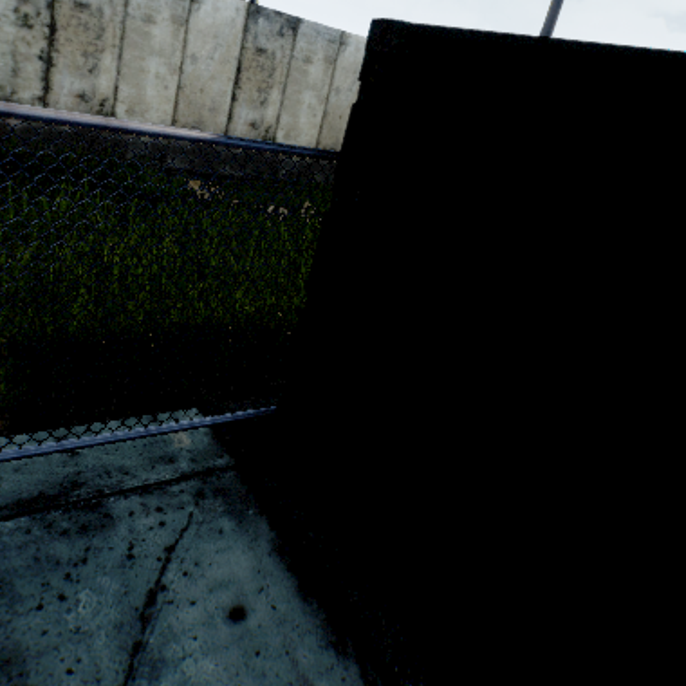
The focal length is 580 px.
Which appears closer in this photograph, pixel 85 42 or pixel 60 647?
pixel 60 647

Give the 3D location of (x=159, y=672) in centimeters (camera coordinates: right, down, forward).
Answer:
(-84, 144, 278)

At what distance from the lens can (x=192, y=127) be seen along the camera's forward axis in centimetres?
1143

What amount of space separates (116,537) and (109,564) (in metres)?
0.18

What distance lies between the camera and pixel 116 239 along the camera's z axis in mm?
7095

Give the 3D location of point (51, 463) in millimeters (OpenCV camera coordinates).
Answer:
(-1843, 725, 3648)

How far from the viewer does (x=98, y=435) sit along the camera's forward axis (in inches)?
145

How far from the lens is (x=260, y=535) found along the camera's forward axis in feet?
11.9

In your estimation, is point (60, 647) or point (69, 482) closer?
point (60, 647)

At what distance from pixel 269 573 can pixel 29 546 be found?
50.6 inches

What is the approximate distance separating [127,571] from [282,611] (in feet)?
2.75

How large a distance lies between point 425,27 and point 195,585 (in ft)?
10.5

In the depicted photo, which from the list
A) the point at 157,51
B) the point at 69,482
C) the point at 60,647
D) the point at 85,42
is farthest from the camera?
the point at 157,51

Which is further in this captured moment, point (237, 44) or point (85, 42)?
point (237, 44)

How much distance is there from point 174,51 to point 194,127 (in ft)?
5.12

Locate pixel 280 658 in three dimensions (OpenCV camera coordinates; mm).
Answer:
(-321, 1475, 3018)

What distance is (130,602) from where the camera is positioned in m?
3.02

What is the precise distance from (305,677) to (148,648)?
75 cm

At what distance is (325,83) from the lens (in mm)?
12745

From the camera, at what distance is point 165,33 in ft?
33.3

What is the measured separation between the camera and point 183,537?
11.4 feet

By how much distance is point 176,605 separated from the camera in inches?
121

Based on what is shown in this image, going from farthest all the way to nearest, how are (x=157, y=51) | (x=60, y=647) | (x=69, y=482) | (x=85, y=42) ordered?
(x=157, y=51) → (x=85, y=42) → (x=69, y=482) → (x=60, y=647)
